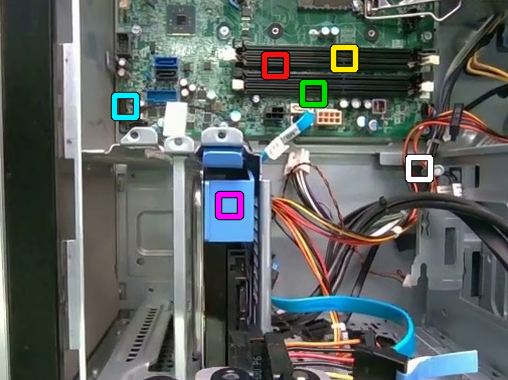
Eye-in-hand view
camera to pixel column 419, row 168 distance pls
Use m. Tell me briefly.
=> About 0.323 m.
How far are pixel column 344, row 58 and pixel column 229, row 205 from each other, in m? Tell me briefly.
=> The distance is about 0.191 m.
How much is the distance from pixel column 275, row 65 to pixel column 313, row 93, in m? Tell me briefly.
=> That's roughly 0.035 m.
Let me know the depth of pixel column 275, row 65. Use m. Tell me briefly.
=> I'd say 0.300 m.
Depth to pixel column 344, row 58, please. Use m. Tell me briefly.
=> It's roughly 0.305 m from the lens.
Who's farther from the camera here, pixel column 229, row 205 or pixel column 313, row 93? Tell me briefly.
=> Pixel column 313, row 93 is the more distant one.
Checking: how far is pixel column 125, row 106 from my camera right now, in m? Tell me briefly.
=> The camera is 0.295 m from pixel column 125, row 106.
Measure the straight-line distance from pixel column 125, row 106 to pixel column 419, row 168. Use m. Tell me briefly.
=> 0.234 m or so.
